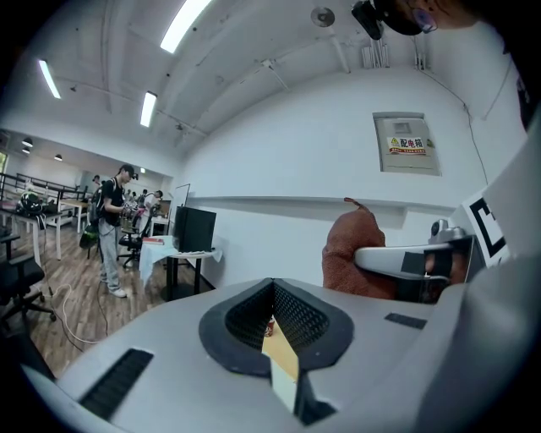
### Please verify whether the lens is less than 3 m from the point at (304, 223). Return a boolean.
true

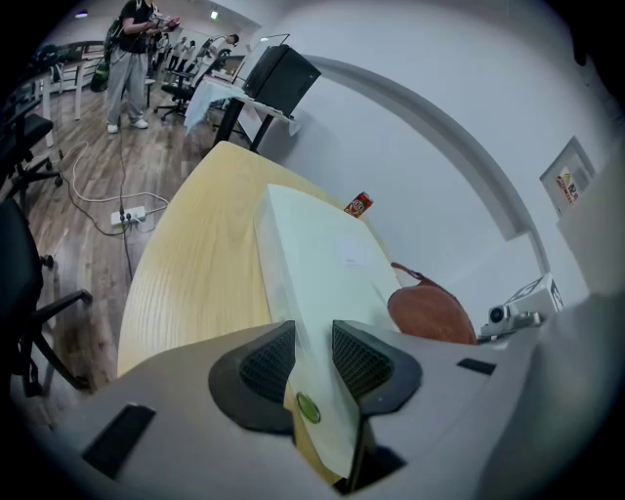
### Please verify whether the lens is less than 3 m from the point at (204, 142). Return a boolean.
true

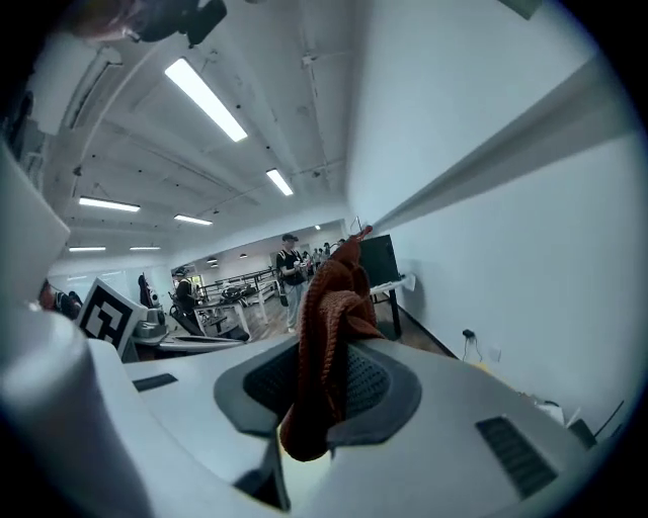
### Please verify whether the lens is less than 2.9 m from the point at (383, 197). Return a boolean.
true

